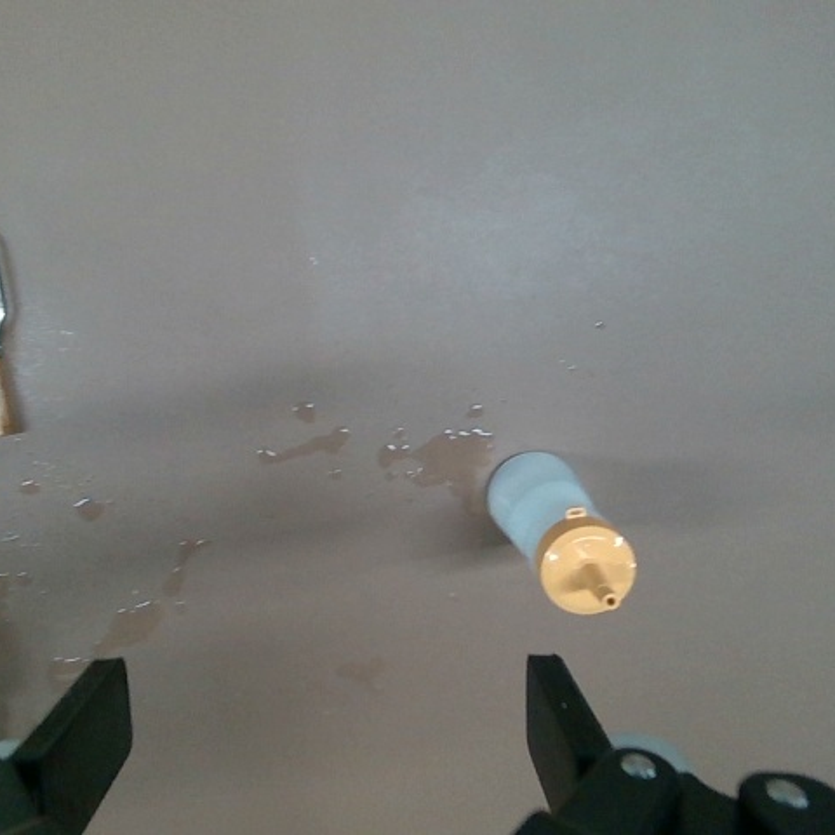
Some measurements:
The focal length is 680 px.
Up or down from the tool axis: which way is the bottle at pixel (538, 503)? down
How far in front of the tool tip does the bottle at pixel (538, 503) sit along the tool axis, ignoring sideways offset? about 26.8 cm
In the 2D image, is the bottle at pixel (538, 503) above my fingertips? yes
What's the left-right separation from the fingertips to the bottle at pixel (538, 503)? 11.9 cm right
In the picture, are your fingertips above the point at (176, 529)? no
